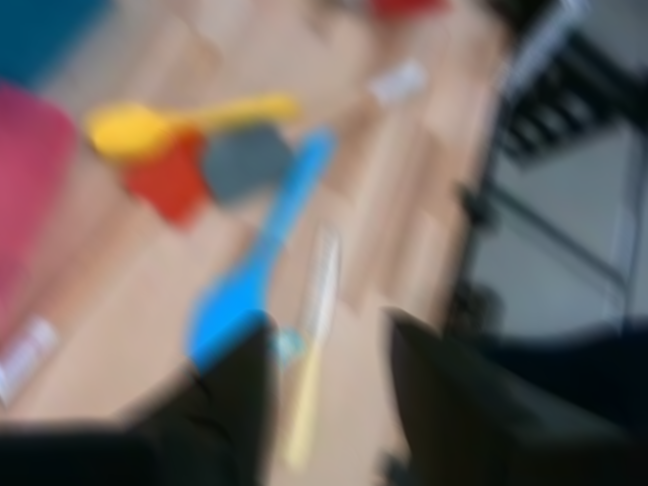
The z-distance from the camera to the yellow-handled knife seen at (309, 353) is 42.9 centimeters.
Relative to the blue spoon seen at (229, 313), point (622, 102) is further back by 34.3 centimeters.
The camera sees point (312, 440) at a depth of 41.6 centimeters.
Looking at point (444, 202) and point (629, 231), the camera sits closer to point (444, 202).
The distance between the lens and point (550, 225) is 210.1 centimeters.
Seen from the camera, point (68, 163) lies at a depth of 36.8 centimeters.
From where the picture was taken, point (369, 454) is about 44.0 centimeters away.
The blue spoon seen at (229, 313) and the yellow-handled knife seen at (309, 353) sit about 8.3 centimeters from each other.
